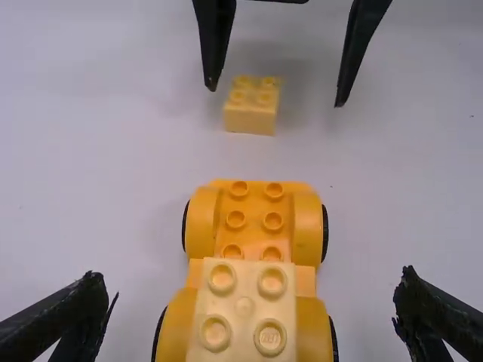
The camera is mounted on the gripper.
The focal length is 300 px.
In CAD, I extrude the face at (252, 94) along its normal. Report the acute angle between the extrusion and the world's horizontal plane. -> Approx. 88 degrees
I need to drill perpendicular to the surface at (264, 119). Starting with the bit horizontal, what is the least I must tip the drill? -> Approx. 0 degrees
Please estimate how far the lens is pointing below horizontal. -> Approx. 53 degrees
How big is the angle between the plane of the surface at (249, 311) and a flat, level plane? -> Approx. 7 degrees
